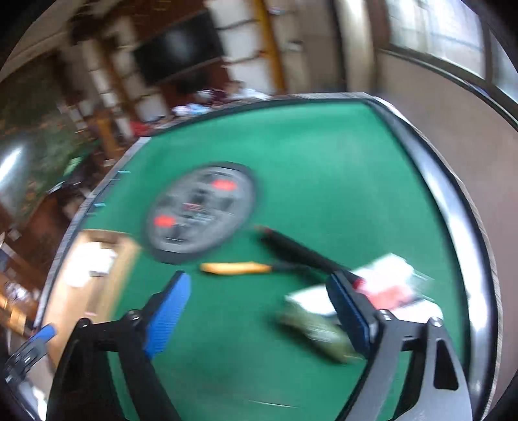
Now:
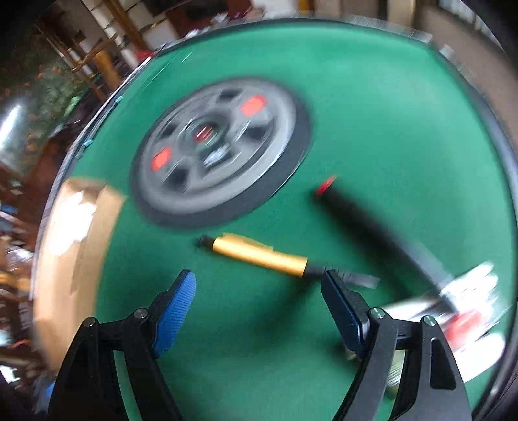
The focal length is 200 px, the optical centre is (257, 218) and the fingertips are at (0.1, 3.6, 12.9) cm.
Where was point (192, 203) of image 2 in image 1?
[189, 246]
